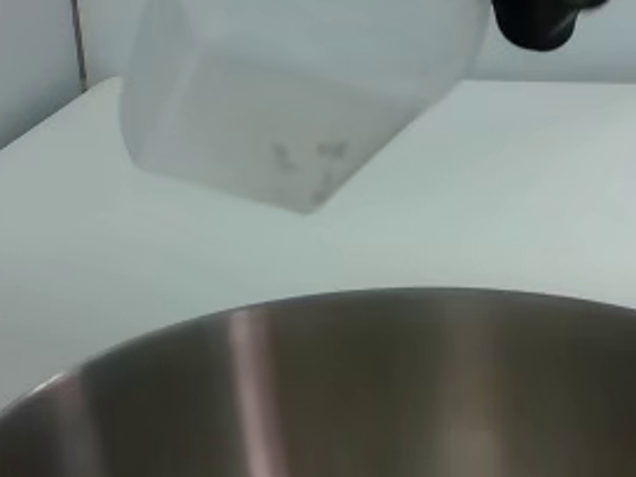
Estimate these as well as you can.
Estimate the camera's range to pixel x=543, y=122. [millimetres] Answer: Roughly 798 mm.
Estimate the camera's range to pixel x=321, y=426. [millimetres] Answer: Roughly 409 mm.
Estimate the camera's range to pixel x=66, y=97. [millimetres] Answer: Roughly 928 mm.
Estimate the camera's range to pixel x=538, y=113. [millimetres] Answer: Roughly 816 mm.
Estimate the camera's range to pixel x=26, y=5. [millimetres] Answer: Roughly 866 mm.
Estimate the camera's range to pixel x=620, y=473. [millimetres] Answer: Roughly 387 mm.
